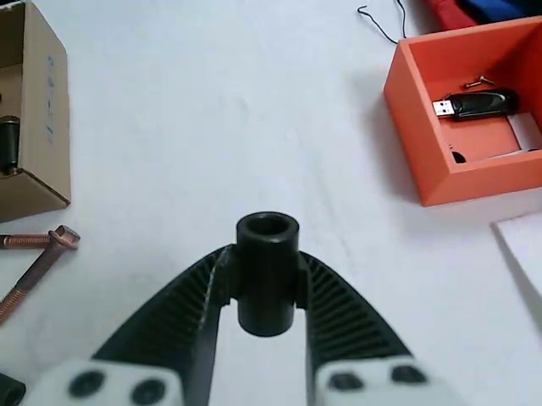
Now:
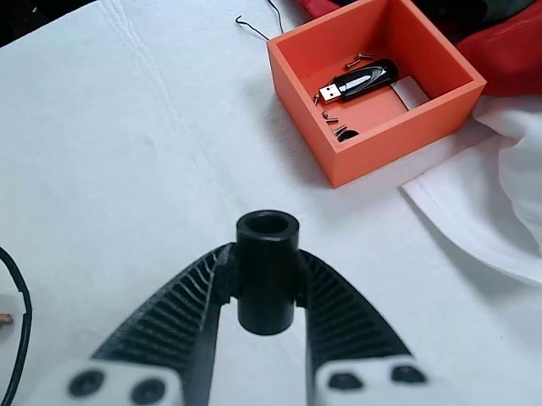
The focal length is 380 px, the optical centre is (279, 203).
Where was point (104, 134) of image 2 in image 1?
[202, 90]
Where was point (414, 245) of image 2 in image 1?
[495, 286]
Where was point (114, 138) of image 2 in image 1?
[212, 96]
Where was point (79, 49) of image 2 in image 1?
out of view
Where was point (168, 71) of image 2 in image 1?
[279, 43]
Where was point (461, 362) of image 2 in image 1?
out of view
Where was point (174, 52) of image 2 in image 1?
[288, 26]
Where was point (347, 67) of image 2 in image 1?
[466, 86]
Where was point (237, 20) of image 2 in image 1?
[359, 10]
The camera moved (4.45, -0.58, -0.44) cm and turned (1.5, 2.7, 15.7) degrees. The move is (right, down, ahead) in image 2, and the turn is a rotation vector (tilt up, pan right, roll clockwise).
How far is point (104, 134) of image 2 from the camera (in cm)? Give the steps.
Match in image 1: (202, 90)
Lens distortion: small
Without the rotation = (202, 90) rotated by (-1.5, -2.7, -15.7) degrees = (157, 127)
Disparity in x = 157 − 104 = 53 px
Pixels from centre = 157 − 279 = -122 px
Depth = (focal length × move right − pixels from centre × move ahead) / disparity = (380 × 4.45 − (-122) × (-0.44)) / 53 = (1691 − 53.68) / 53 = 1637.32 / 53 = 30.9 cm
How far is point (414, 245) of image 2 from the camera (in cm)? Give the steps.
Match in image 1: (495, 286)
Lens distortion: small
Without the rotation = (495, 286) rotated by (-1.5, -2.7, -15.7) degrees = (488, 236)
Disparity in x = 488 − 414 = 74 px
Pixels from centre = 488 − 279 = 209 px
Depth = (focal length × move right − pixels from centre × move ahead) / disparity = (380 × 4.45 − 209 × (-0.44)) / 74 = (1691 − (-91.96)) / 74 = 1782.96 / 74 = 24.1 cm
